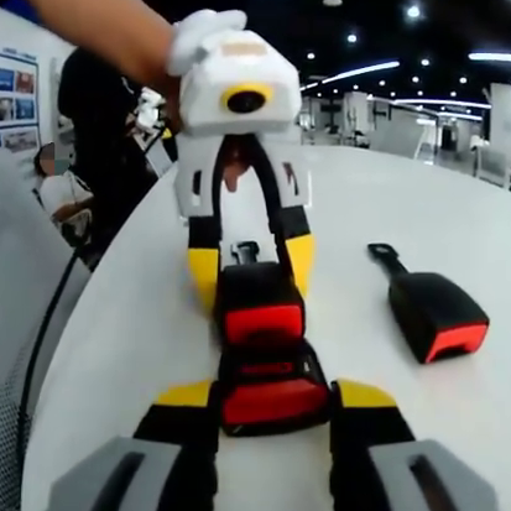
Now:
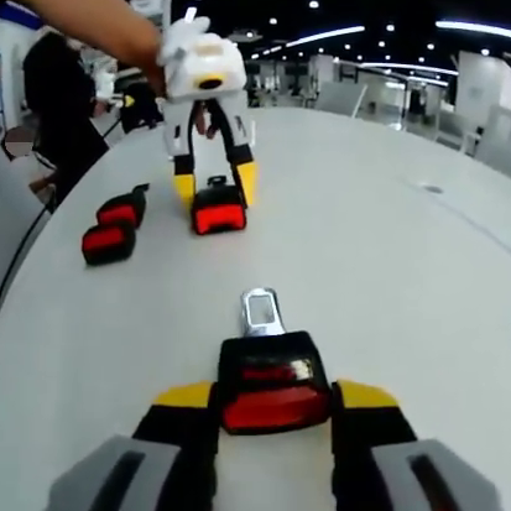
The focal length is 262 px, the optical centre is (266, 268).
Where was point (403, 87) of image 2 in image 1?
[434, 123]
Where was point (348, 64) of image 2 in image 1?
[381, 101]
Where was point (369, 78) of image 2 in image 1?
[401, 115]
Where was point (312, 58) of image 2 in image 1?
[346, 95]
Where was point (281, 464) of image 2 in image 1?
moved
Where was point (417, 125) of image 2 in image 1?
[449, 162]
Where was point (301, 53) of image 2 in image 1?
[335, 90]
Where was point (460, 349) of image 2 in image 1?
out of view
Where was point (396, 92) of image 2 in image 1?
[429, 129]
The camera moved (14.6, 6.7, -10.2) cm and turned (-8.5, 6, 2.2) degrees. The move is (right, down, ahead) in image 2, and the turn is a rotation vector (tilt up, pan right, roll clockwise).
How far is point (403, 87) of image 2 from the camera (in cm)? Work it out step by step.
Match in image 1: (434, 123)
Lens distortion: too large to triangulate
Estimated depth ≈ 411.4 cm
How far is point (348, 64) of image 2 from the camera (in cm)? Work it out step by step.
Match in image 1: (381, 101)
Lens distortion: too large to triangulate
Estimated depth ≈ 434.5 cm
